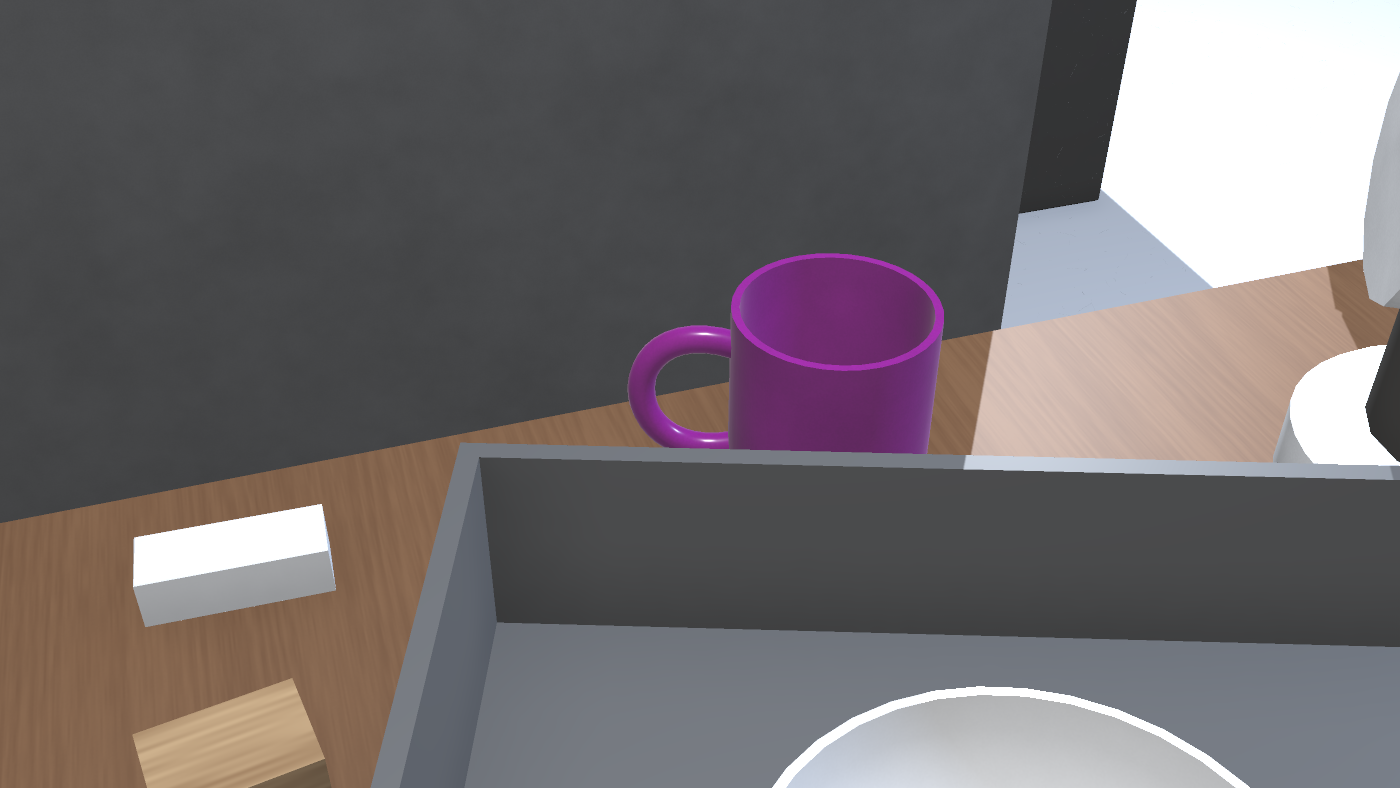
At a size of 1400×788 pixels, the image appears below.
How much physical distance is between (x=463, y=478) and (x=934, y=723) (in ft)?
0.51

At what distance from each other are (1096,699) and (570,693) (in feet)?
0.55

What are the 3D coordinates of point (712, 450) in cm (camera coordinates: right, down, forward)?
(0.4, 1.8, 45.3)

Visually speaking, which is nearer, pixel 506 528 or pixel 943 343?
pixel 506 528

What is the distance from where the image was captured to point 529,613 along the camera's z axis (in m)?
0.49

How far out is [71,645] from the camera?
0.49 metres

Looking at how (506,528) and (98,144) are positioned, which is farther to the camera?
(98,144)

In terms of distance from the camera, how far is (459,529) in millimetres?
423

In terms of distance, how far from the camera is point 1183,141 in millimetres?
2504

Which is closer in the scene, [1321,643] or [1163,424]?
[1321,643]

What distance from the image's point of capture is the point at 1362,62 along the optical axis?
2.77m

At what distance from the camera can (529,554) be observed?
474 millimetres

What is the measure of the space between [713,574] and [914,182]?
58.7cm

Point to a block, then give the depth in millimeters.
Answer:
[232, 565], 490 millimeters

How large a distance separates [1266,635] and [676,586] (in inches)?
7.75

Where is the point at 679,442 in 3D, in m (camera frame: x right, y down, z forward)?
(-0.008, 0.018, 0.537)

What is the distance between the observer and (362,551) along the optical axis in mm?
525

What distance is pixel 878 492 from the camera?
17.84 inches
